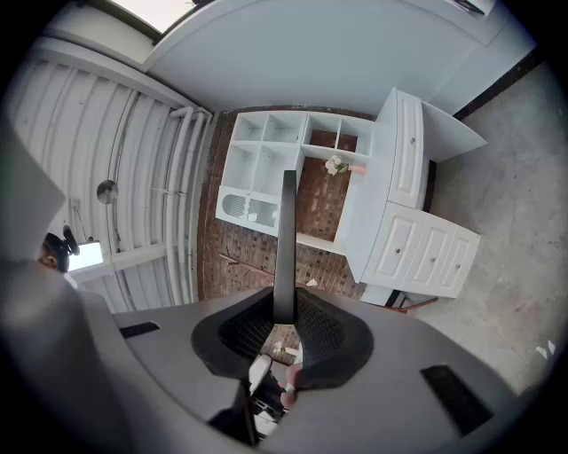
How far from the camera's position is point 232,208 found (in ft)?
3.668

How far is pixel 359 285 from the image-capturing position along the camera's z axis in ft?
3.891

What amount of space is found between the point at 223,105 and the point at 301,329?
2.096 meters

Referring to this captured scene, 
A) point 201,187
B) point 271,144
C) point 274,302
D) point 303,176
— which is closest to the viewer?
point 274,302

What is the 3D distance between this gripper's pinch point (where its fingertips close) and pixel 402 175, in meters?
0.666

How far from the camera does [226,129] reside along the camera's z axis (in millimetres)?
1413

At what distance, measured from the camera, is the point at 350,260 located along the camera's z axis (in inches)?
30.56

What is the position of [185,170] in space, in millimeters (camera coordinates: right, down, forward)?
(-1149, -605, 1285)

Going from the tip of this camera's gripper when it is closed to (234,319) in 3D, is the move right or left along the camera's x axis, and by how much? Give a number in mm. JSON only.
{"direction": "left", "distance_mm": 19}

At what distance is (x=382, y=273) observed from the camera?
1.729 feet

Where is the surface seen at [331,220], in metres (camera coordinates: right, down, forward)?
(0.425, -0.025, 1.204)

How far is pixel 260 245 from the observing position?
4.715 ft

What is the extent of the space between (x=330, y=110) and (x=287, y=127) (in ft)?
1.614

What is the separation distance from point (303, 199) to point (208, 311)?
124.4 cm

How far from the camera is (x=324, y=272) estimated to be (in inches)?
50.27

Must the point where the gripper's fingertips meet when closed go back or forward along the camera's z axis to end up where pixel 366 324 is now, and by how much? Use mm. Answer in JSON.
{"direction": "back", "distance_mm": 56}

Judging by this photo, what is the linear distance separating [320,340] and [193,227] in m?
2.029

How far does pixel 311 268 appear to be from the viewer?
1306 mm

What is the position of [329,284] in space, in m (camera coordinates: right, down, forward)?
(0.454, 0.630, 1.272)

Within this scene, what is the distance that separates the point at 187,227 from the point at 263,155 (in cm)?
139.0

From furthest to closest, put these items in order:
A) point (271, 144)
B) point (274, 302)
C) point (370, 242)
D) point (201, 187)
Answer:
point (201, 187) > point (271, 144) > point (370, 242) > point (274, 302)

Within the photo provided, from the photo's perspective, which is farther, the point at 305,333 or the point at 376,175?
the point at 376,175

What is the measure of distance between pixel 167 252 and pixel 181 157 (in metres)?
1.158

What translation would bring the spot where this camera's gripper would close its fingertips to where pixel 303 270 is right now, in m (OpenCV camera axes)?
(0.189, 0.444, 1.230)

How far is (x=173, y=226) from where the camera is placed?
1.325 metres

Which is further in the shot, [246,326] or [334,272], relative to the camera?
[334,272]

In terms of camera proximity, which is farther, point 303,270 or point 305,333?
point 303,270
